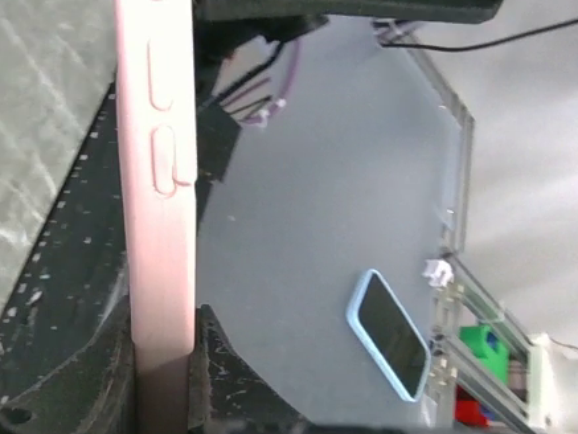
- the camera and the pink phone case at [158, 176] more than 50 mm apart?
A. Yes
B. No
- A
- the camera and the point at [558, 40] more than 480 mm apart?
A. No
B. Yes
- B
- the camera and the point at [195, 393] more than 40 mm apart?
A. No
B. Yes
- B
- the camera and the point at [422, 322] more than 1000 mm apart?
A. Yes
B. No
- B
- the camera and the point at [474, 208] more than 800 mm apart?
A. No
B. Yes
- B
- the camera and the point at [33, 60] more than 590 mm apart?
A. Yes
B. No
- B
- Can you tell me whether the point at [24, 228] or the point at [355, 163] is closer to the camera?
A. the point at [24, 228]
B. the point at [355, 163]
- A
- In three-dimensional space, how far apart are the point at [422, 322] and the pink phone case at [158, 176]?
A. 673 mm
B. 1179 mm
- A
